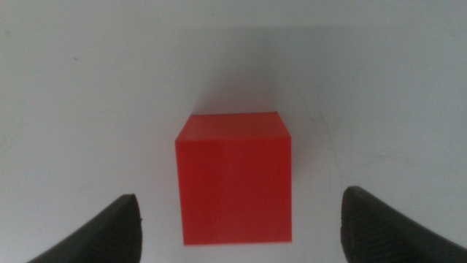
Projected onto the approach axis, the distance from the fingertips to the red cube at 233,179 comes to 2.6 centimeters.
